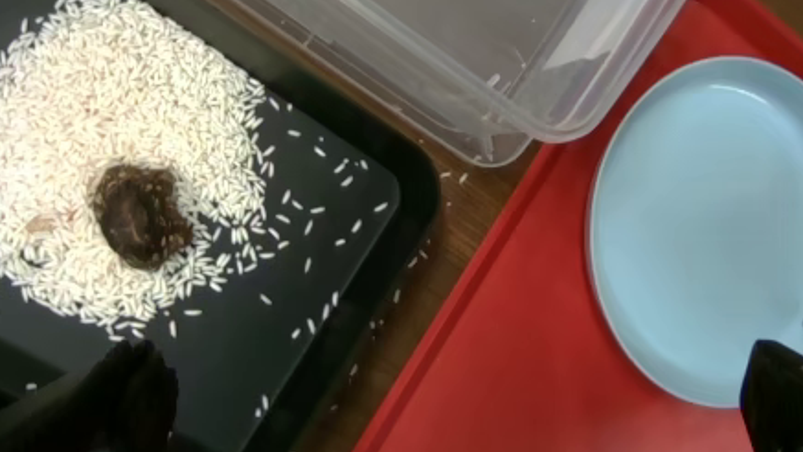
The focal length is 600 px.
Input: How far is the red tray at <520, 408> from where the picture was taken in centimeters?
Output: 30.2
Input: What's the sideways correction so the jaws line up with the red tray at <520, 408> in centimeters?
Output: 3.2 right
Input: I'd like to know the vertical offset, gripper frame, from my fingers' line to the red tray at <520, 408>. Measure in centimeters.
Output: 17.3 down
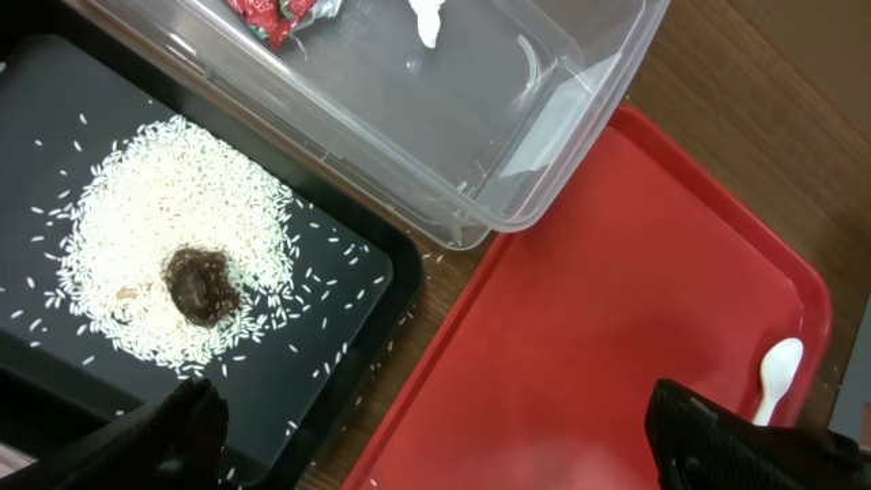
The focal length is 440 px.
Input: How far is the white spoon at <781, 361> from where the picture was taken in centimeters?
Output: 36.6
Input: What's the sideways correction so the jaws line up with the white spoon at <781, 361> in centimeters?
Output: 29.0 right
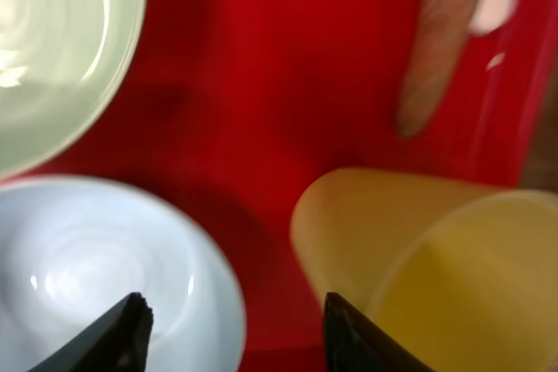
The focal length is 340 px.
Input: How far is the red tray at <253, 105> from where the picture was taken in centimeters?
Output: 15.7
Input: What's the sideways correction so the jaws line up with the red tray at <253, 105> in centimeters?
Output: 0.8 right
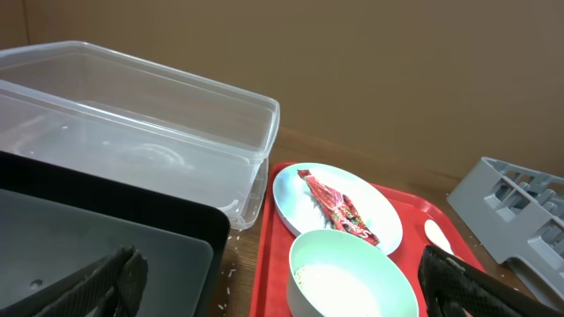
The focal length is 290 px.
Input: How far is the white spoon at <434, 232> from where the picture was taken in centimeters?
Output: 42.6
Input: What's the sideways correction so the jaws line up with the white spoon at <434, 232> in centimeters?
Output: 22.7 right
